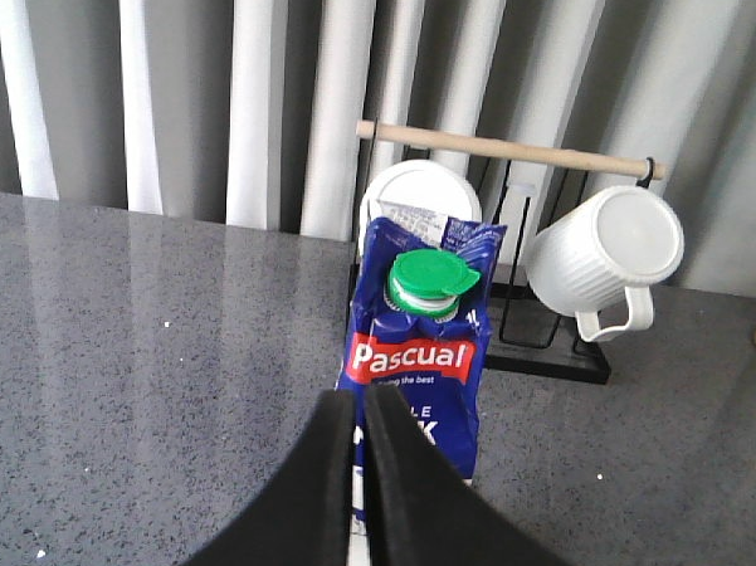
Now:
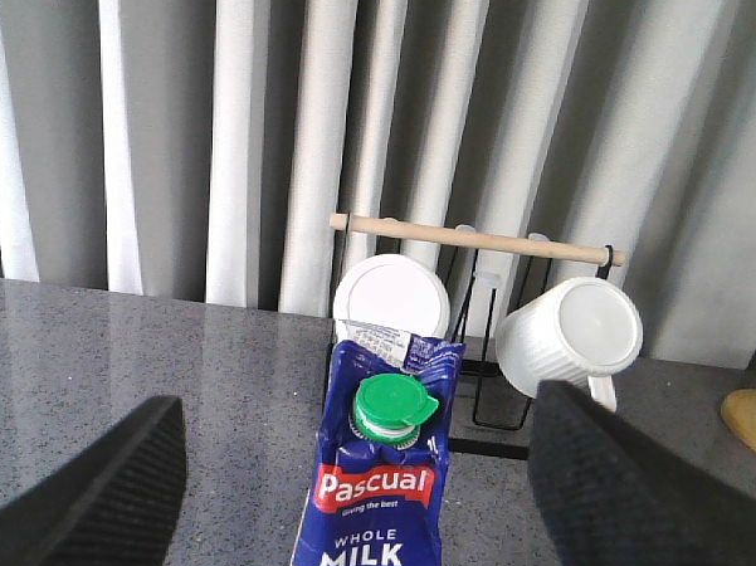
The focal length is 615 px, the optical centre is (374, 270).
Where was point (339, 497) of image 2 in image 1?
[373, 368]
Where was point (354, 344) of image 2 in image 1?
[389, 220]
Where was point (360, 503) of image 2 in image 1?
[395, 377]
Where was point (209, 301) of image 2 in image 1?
[230, 222]
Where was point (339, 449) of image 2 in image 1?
[373, 320]
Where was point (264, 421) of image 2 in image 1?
[288, 334]
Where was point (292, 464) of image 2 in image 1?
[316, 373]
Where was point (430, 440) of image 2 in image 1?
[470, 314]
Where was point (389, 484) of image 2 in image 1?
[425, 359]
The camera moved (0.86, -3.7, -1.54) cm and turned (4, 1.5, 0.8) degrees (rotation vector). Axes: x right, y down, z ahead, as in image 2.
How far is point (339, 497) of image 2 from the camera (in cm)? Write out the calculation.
Match in image 1: (373, 368)
Lens distortion: small
Without the rotation = (373, 368) rotated by (-4, -1.5, -0.8) degrees = (358, 413)
Parallax in y = 413 - 497 = -84 px
Pixels from centre = 413 - 270 = 143 px
Depth = (focal length * move down - pixels from centre * move ahead) / parallax = (615 * (-3.7) - 143 * (-1.54)) / (-84) = (-2275.5 - (-220.22)) / (-84) = -2055.28 / (-84) = 24.5 cm
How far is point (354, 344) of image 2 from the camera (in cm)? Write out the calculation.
Match in image 1: (389, 220)
Lens distortion: small
Without the rotation = (389, 220) rotated by (-4, -1.5, -0.8) degrees = (372, 263)
Parallax in y = 263 - 344 = -81 px
Pixels from centre = 263 - 270 = -7 px
Depth = (focal length * move down - pixels from centre * move ahead) / parallax = (615 * (-3.7) - (-7) * (-1.54)) / (-81) = (-2275.5 - 10.78) / (-81) = -2286.28 / (-81) = 28.2 cm
